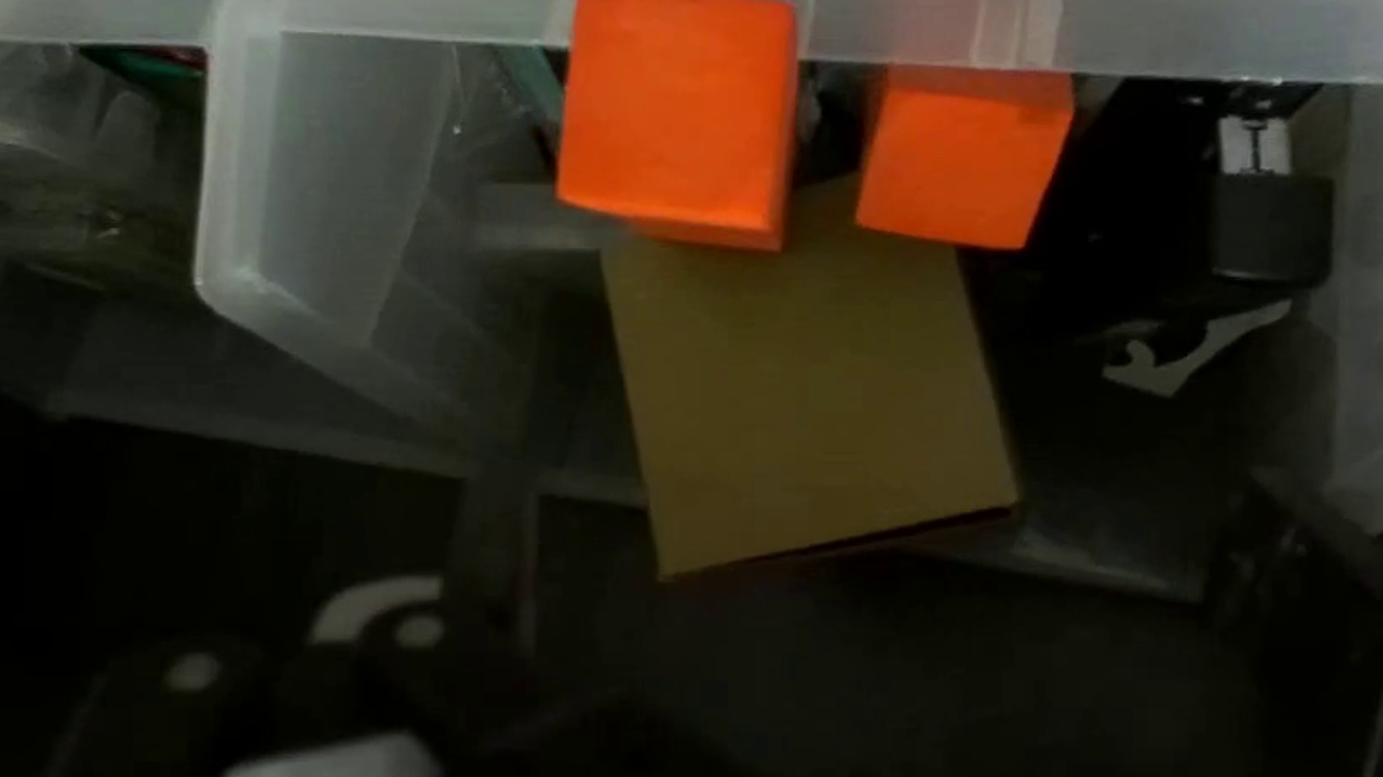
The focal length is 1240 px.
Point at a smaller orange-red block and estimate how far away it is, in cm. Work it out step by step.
Position in the image: (968, 161)
Edges: (870, 141), (1058, 166)
Size in the image = √((1058 - 870)² + (166 - 141)²) = 190 px
Real size ≈ 3.7 cm
Distance = focal length × real size / size in the image = 1240 × 3.7 / 190 = 24.1 cm
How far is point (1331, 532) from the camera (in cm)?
13.8
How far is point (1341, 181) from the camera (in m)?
0.279
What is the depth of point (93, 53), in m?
0.416
